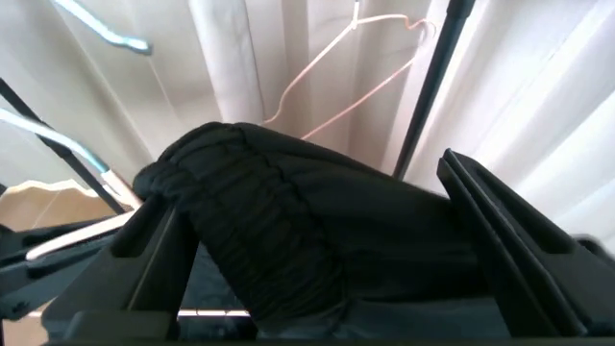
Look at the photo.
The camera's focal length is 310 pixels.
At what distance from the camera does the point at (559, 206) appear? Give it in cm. about 93.6cm
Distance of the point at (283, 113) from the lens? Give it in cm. about 85.3cm
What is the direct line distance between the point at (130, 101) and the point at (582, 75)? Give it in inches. about 43.1in
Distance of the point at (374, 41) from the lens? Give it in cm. about 60.8cm
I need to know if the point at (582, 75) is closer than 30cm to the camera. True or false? false
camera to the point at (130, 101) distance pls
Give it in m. about 0.891m
